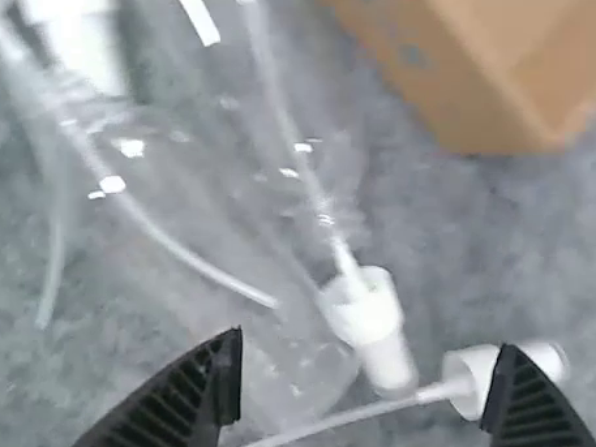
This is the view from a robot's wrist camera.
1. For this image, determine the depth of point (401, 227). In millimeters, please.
209
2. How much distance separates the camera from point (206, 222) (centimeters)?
19.1
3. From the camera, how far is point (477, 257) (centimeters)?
21.9
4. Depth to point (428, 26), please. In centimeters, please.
15.4
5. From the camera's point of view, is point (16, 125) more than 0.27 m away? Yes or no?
no
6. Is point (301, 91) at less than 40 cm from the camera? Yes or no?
yes
